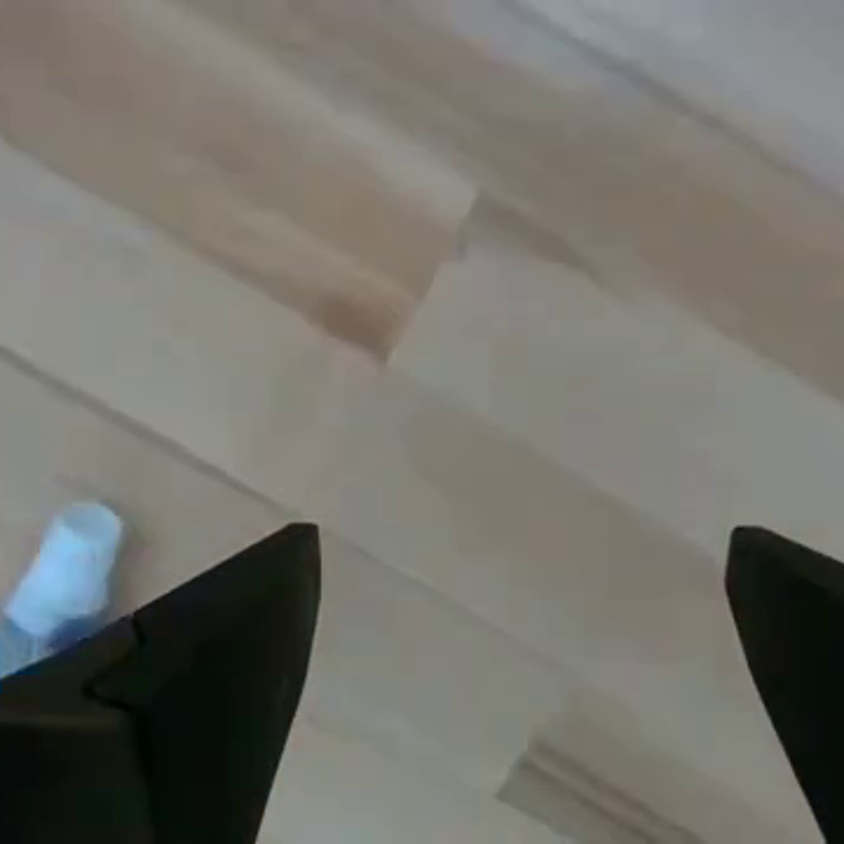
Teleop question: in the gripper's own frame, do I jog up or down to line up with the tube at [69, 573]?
down
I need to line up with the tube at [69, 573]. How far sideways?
left by 0.102 metres
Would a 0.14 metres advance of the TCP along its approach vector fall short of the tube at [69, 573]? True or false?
false
